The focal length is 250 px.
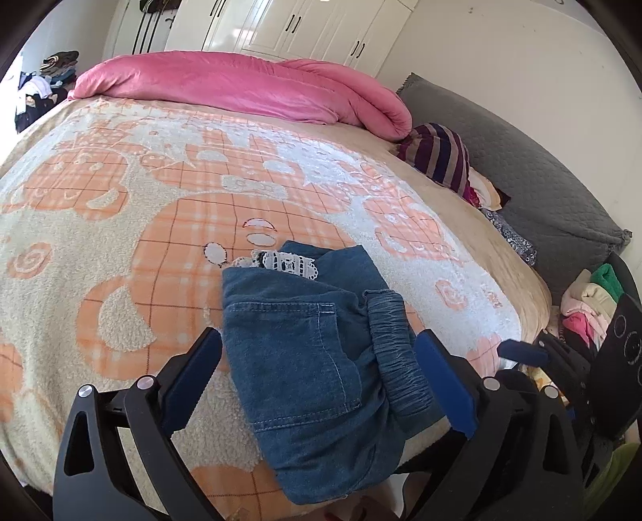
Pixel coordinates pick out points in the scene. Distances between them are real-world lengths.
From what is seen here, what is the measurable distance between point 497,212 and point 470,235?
74.5 cm

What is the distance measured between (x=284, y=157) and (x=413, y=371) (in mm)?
461

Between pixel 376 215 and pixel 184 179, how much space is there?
0.341 m

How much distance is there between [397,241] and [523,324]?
0.396 m

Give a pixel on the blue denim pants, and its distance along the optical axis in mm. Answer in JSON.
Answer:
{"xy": [317, 353], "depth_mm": 165}

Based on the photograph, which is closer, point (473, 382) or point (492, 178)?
point (473, 382)

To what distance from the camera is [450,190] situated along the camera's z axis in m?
0.982

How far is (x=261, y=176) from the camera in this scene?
391mm

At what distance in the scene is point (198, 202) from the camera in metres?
0.285

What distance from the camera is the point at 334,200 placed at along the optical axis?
42.6cm

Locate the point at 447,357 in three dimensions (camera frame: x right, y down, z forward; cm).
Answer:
(5.1, 3.7, 8.3)

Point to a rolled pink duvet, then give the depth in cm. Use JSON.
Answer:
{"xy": [249, 88], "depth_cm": 63.3}

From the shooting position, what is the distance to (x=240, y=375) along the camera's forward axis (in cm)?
15.2

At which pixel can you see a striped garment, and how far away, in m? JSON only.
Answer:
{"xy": [441, 156], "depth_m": 0.978}

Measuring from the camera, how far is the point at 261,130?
22.10 inches

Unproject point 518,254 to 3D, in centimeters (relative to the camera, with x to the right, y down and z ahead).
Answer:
(95.3, -4.6, 89.1)

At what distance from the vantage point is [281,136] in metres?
0.576

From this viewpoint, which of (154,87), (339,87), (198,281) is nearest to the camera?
(198,281)

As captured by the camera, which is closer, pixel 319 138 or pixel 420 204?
pixel 420 204

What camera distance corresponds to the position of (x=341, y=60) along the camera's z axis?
2.036 meters
